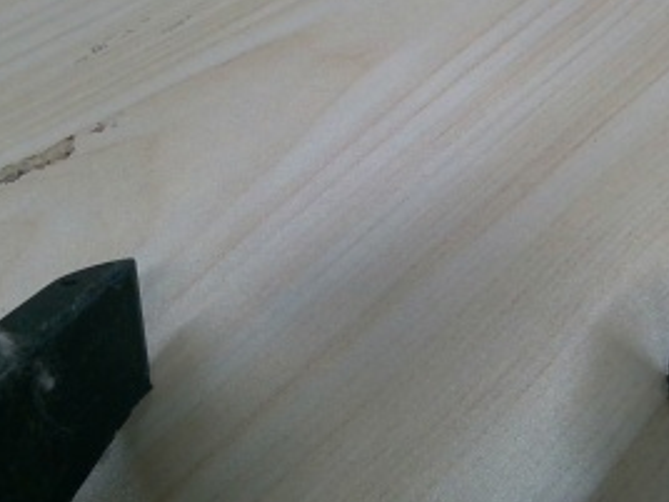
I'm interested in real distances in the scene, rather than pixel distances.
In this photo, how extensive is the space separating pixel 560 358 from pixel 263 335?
0.057m

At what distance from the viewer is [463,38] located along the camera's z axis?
0.137 metres

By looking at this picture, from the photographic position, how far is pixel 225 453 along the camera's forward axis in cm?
9.7

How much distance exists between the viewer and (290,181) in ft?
0.397

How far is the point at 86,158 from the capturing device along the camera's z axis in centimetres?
12.6

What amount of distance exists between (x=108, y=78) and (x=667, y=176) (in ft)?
0.441

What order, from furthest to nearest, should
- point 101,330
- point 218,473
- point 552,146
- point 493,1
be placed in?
1. point 493,1
2. point 552,146
3. point 218,473
4. point 101,330

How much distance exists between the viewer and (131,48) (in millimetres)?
141

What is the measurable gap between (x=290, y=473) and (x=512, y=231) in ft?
0.213

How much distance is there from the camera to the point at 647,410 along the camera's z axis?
0.096 meters

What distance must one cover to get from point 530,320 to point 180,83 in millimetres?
99

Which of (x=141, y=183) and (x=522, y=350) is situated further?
(x=141, y=183)

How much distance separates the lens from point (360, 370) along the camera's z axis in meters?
0.102

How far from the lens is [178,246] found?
11.6 centimetres

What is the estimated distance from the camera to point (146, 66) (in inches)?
5.43

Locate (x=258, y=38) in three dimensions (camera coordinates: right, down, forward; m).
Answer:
(-0.019, -0.055, 0.140)

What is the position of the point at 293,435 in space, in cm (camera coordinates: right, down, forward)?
(-0.7, 3.3, 9.8)

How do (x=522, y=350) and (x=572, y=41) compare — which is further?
(x=572, y=41)

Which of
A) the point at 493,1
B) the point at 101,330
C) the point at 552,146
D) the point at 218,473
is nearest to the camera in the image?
the point at 101,330

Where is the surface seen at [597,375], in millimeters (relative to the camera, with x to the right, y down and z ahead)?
(49, 23, 99)

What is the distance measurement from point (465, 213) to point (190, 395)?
66 millimetres

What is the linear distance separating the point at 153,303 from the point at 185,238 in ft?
0.050

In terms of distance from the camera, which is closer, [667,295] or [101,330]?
[101,330]
